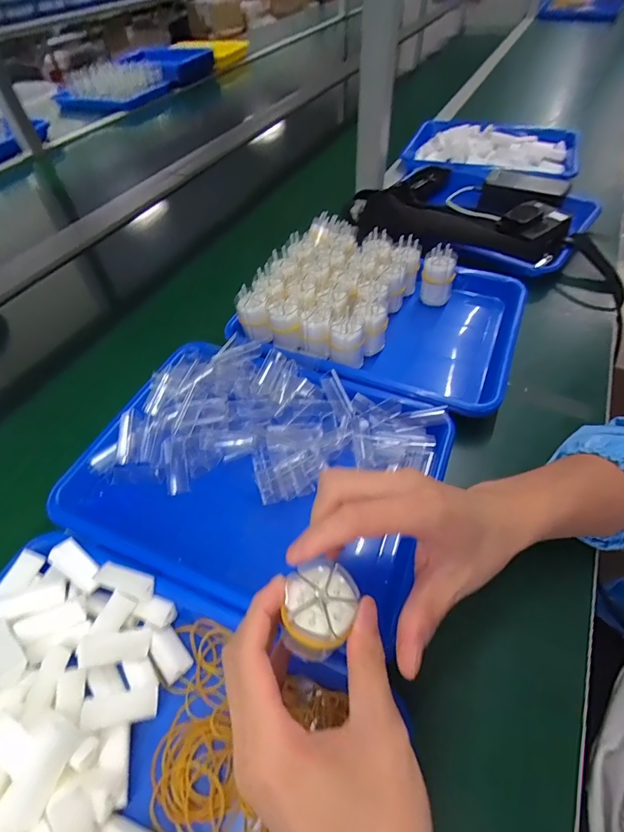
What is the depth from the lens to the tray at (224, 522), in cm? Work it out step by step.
Opposite edges: (56, 484), (412, 584)
Physical span across the view ≈ 36.3 cm
Span in pixels = √((412 - 56)² + (584 - 484)²) = 370 px
Focal length ≈ 400 px
Depth = focal length · physical span / span in pixels = 400 · 36.3 / 370 = 39.2 cm
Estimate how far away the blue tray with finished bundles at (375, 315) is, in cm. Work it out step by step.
Opposite edges: (239, 290), (508, 379)
Physical span across the view ≈ 35.2 cm
Span in pixels = √((508 - 239)² + (379 - 290)²) = 283 px
Depth = focal length · physical span / span in pixels = 400 · 35.2 / 283 = 49.8 cm
